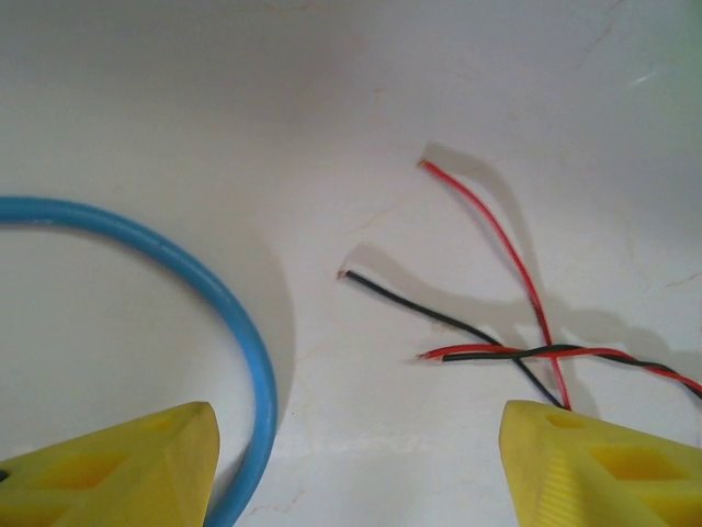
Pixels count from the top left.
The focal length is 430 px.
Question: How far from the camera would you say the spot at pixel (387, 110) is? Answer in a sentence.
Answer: Along the camera's viewing axis, the spot at pixel (387, 110) is 18.2 cm out.

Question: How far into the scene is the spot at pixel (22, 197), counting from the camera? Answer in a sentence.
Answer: The estimated depth of the spot at pixel (22, 197) from the camera is 13.6 cm.

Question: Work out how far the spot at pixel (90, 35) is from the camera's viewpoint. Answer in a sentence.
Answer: From the lens, the spot at pixel (90, 35) is about 14.1 cm away.

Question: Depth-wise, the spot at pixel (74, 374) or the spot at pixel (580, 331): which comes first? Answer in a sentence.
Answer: Between the spot at pixel (74, 374) and the spot at pixel (580, 331), the one more in the foreground is the spot at pixel (74, 374).

